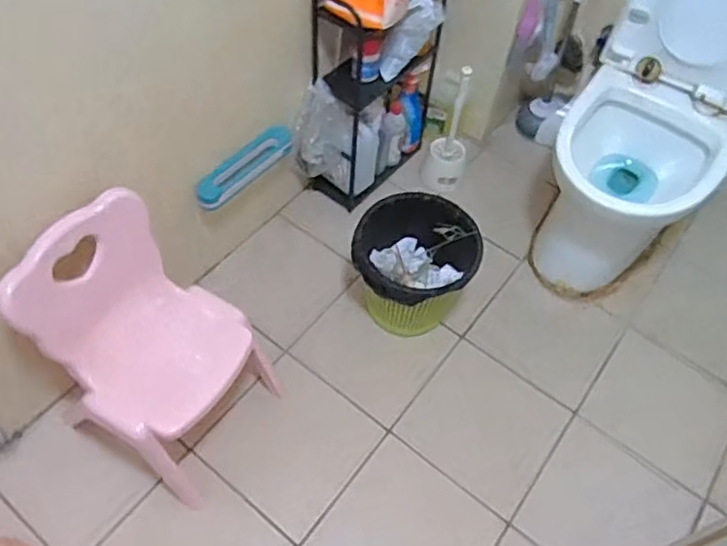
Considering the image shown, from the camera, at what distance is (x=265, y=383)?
1.433 meters

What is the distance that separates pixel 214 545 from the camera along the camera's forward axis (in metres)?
1.251

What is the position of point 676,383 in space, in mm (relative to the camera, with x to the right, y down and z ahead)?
(743, 261, 1540)

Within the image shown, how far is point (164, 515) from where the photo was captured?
126.7 cm

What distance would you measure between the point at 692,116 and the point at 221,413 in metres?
1.281

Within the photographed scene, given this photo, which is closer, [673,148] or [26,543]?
[26,543]

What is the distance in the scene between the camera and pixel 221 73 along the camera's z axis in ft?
4.377

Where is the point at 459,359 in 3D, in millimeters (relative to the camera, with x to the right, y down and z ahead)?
(233, 210, 1555)

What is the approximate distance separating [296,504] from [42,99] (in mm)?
902

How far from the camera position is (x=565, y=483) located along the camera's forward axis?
1414 millimetres

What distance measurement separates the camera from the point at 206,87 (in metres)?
1.322

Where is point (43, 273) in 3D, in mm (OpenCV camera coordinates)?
(-534, 1, 1040)

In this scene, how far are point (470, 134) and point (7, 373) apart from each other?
4.322 feet

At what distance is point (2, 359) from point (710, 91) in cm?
162.2

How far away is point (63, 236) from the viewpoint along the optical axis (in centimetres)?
106.1

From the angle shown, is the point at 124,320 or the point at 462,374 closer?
the point at 124,320

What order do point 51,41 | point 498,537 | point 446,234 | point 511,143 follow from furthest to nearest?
point 511,143 > point 446,234 > point 498,537 > point 51,41

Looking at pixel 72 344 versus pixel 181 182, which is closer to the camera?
pixel 72 344

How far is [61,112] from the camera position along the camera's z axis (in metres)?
1.054

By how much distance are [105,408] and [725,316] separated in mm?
1498

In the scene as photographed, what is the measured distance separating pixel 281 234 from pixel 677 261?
3.509ft

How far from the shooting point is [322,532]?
1283mm

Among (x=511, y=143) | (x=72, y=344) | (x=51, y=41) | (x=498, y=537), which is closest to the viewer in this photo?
(x=51, y=41)
